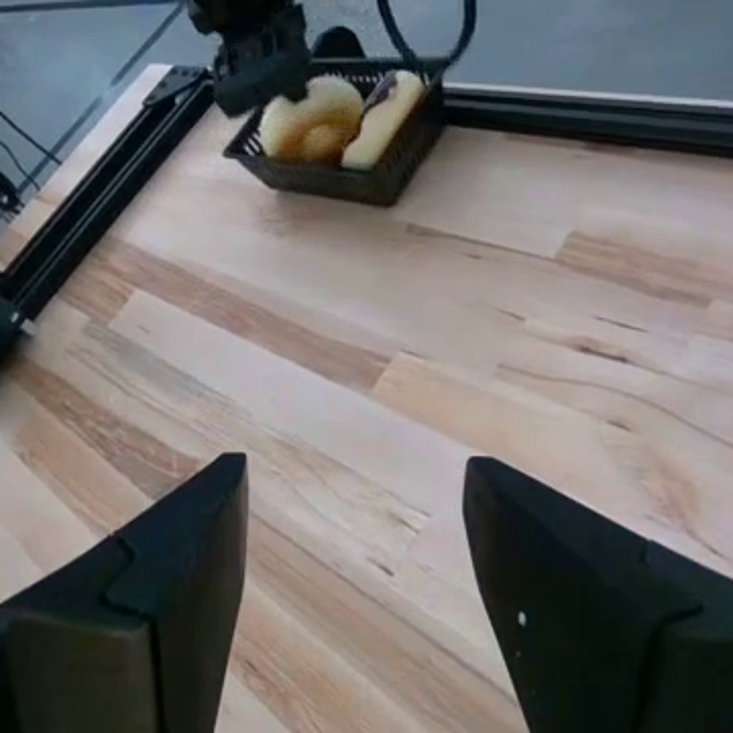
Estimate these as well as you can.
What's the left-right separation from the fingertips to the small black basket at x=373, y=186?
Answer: 0.045 m right
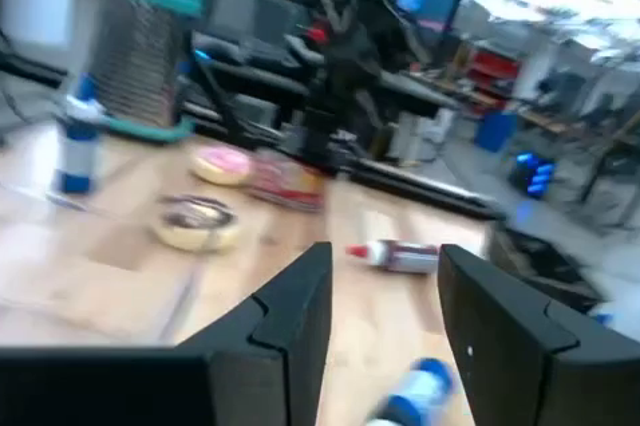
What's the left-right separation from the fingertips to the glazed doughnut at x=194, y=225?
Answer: 0.154 m left
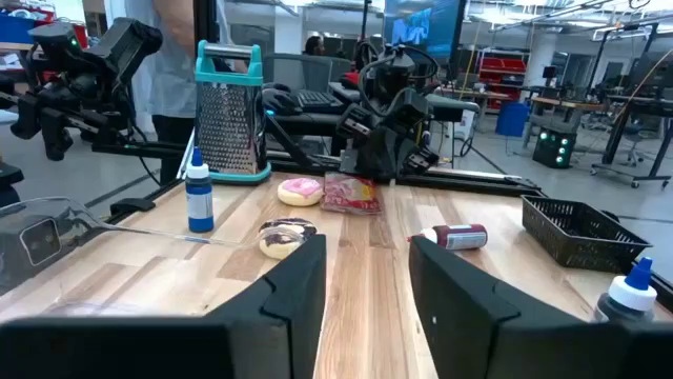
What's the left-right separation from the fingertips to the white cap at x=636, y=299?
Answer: 0.224 m right
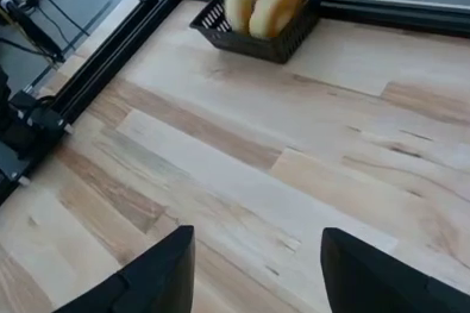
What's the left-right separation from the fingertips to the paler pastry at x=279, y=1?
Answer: 0.056 m right
